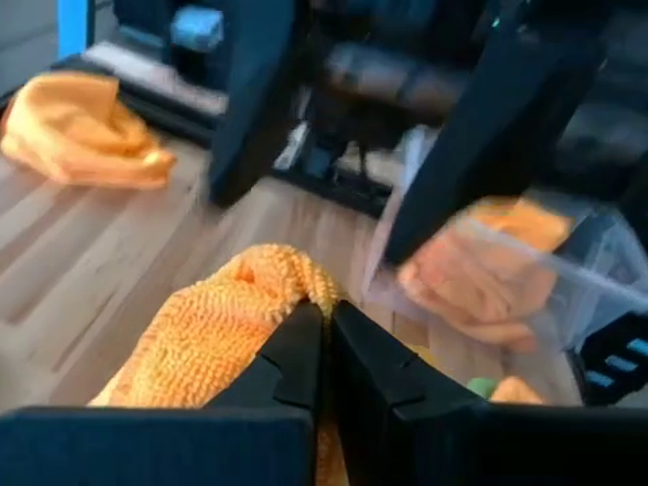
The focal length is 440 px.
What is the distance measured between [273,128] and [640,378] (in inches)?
31.39

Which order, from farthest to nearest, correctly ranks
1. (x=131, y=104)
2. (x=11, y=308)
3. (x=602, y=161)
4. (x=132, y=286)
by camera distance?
1. (x=131, y=104)
2. (x=132, y=286)
3. (x=11, y=308)
4. (x=602, y=161)

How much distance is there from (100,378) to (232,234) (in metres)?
0.215

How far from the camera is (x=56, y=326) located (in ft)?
1.094

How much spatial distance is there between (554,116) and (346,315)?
8.7 cm

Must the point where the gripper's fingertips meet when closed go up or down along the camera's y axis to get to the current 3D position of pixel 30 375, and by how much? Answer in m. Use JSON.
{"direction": "down", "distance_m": 0.077}

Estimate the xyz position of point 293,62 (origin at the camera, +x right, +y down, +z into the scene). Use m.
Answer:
(-0.010, -0.058, 0.141)

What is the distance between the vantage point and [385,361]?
0.073 metres

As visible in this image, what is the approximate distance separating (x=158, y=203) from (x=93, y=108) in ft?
0.489

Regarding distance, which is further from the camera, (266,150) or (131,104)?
(131,104)

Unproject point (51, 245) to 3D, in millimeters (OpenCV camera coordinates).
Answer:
(-254, 2, 386)

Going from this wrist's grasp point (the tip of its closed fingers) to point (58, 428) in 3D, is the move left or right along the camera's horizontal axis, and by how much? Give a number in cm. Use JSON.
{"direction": "left", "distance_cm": 2.1}

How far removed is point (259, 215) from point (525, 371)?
35.0 cm

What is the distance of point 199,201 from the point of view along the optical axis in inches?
19.91

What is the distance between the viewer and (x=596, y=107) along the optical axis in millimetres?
145

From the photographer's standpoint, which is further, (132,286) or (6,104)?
(6,104)

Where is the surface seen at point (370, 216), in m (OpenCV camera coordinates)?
(0.062, -0.036, 0.614)

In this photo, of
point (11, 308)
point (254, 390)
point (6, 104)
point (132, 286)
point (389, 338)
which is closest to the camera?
point (254, 390)

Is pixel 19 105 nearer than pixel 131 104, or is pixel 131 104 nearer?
pixel 19 105

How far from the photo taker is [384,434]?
6.3cm

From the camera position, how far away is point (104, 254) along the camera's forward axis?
0.401 meters

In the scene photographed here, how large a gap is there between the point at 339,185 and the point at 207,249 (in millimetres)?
225

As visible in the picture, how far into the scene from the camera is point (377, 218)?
2.017 feet

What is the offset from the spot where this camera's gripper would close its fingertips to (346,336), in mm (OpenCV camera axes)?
(4, -3, -28)

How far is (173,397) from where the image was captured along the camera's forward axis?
3.68 inches

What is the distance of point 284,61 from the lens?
13.2 cm

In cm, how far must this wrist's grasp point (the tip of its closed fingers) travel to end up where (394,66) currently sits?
9.6
